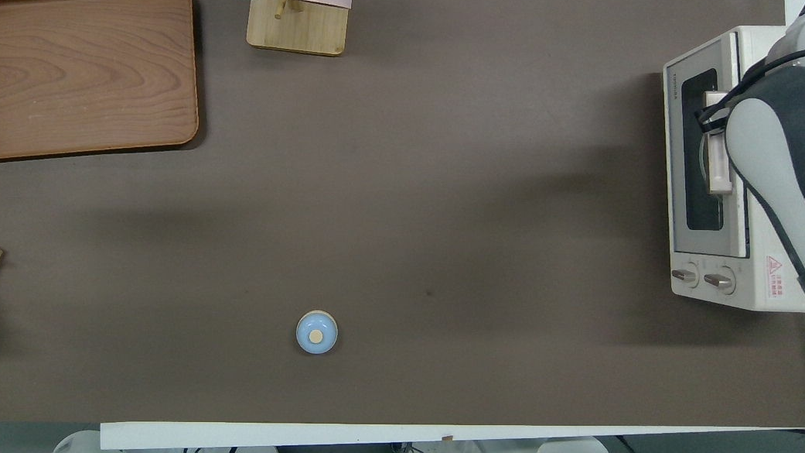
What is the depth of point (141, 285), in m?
0.836
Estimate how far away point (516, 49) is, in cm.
87.6
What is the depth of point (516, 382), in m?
0.823
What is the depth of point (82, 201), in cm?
84.2
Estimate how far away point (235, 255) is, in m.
0.840
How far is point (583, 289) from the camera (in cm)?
84.2
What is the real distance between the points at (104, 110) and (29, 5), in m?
0.224
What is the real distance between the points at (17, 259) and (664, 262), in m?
1.031
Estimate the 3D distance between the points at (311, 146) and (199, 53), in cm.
23.7
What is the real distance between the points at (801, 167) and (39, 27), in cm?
98.8
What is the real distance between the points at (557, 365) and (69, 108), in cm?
87.8
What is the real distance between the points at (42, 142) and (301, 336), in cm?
51.8
